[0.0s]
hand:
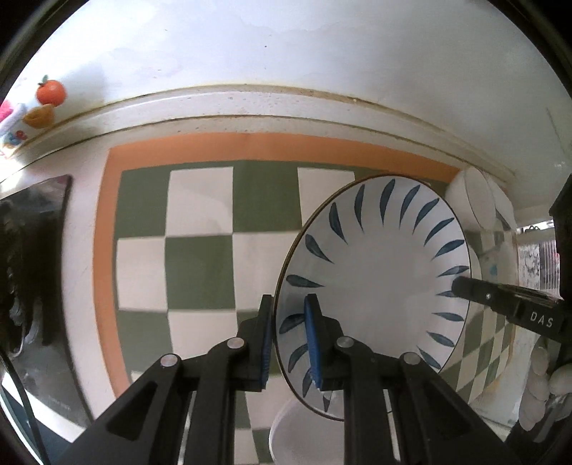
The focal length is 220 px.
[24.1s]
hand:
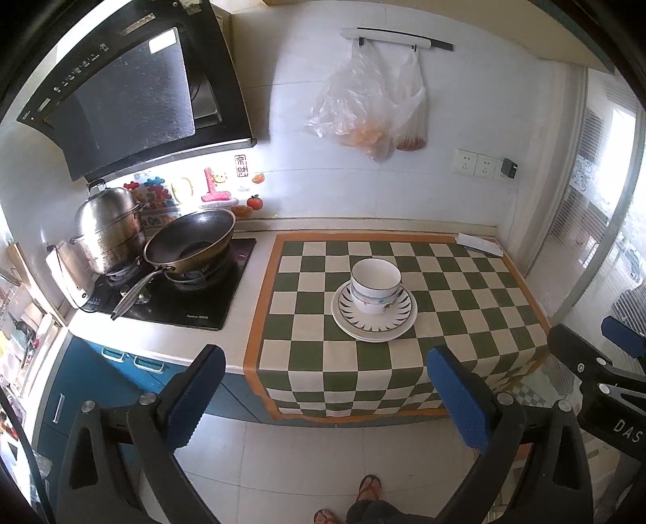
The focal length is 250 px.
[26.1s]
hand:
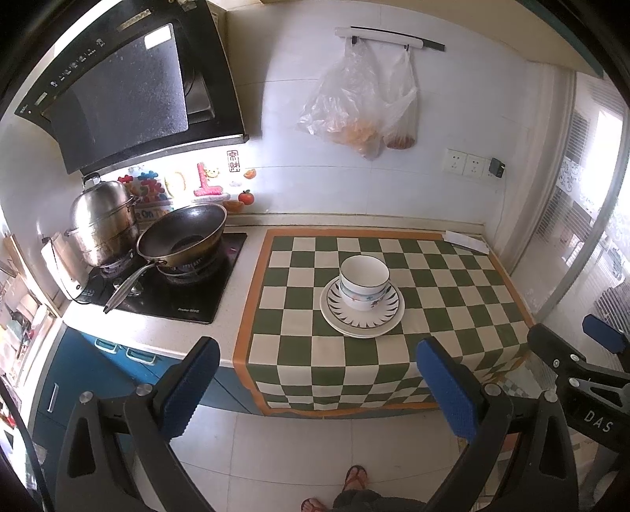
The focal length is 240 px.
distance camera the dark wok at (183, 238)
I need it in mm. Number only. 724
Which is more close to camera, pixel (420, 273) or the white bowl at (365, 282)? white bowl at (365, 282)
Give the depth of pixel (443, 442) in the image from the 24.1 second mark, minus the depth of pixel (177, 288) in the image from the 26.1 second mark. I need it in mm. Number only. 276
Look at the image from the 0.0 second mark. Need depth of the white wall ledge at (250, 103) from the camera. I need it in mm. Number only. 229
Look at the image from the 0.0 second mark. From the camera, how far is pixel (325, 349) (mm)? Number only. 70
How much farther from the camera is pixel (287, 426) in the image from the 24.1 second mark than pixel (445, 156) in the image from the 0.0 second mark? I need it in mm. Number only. 716
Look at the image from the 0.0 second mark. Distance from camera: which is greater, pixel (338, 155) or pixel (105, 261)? pixel (338, 155)
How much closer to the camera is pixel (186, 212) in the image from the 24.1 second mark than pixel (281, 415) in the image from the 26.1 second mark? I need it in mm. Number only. 150
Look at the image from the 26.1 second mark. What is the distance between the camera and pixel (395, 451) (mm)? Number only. 881
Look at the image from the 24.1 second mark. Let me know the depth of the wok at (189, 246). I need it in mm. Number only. 732
